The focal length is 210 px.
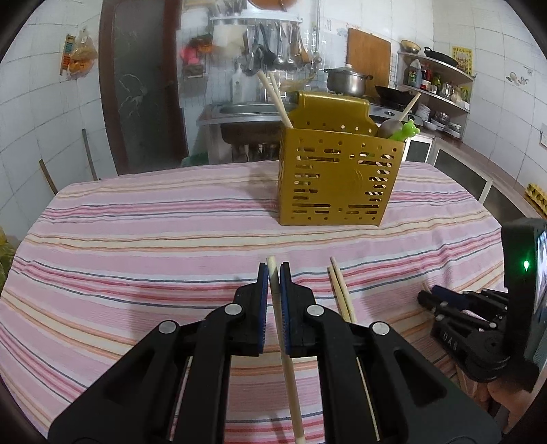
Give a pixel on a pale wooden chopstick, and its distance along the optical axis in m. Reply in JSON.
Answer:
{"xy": [289, 375], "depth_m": 0.099}

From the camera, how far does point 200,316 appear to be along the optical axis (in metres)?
0.17

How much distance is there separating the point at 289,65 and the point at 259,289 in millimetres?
1459

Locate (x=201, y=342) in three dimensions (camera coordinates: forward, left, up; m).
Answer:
(0.056, 0.023, -0.040)

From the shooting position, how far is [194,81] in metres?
1.13

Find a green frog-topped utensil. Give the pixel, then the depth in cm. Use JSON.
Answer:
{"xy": [407, 131], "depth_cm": 20.0}

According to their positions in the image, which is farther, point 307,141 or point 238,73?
point 238,73

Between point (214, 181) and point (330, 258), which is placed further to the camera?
point (214, 181)

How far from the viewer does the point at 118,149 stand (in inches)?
49.92

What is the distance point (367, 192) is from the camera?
0.844 ft

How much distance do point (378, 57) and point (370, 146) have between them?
1728mm

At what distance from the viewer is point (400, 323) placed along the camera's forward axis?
0.16 m

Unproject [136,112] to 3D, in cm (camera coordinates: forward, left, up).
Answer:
(115.8, 99.8, 76.6)

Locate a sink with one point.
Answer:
(246, 112)

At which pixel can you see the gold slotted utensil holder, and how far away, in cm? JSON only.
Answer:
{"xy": [338, 184], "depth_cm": 24.5}

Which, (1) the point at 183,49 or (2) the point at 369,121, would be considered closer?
(2) the point at 369,121

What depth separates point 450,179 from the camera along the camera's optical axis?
41.8cm

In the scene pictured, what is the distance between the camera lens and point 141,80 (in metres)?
1.02

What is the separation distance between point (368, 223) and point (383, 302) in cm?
13.0

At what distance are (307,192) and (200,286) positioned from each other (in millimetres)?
162

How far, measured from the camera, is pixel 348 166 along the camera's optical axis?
23.0 cm
